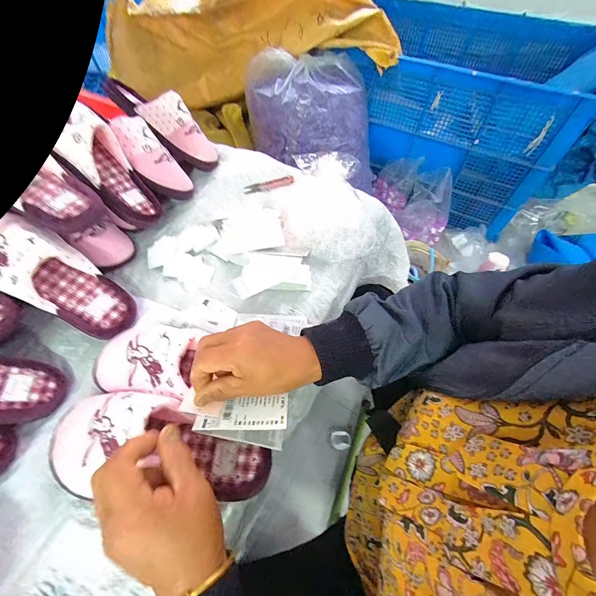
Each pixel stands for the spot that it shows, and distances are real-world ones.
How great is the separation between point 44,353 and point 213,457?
0.301m

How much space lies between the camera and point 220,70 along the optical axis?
992 millimetres

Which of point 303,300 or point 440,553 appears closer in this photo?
point 440,553

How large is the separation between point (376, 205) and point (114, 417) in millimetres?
534

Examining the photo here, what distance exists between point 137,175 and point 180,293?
212mm

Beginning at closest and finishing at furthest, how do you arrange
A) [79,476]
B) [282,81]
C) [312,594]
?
[79,476] → [312,594] → [282,81]

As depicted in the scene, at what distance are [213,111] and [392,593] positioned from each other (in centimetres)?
138.6

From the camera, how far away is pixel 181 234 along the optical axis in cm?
52.6

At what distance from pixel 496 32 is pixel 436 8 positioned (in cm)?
23.7

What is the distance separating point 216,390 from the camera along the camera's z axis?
0.297 m

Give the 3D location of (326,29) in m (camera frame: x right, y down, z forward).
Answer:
(0.084, -0.785, 0.856)

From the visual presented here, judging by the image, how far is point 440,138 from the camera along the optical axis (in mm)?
1025

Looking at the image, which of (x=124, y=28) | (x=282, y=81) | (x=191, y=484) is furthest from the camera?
(x=124, y=28)

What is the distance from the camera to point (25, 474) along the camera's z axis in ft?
1.102

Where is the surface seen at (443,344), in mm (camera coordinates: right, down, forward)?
(147, 47, 295)

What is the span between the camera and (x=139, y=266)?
19.77 inches

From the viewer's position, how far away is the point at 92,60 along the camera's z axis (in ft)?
4.979

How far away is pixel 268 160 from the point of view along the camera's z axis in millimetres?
649

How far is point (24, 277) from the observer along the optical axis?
354 mm

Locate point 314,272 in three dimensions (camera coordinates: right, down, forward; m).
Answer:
(0.027, -0.042, 0.479)

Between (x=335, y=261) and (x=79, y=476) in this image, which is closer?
(x=79, y=476)

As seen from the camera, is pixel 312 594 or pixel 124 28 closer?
pixel 312 594

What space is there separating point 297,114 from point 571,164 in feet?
3.407
